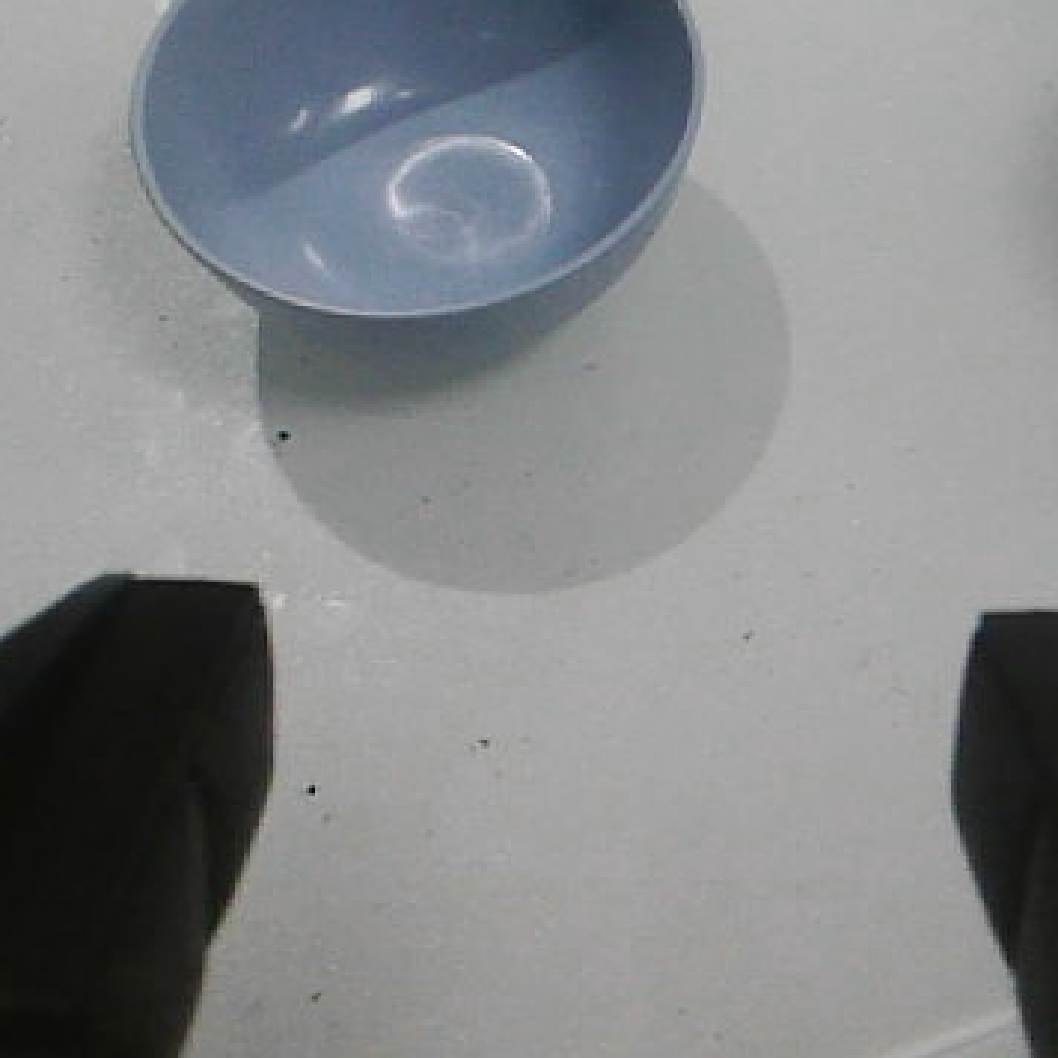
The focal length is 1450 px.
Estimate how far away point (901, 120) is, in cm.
40.5
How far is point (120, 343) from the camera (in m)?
0.381
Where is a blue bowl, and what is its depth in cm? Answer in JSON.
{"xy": [423, 99], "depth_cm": 40.8}
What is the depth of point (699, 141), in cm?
40.6
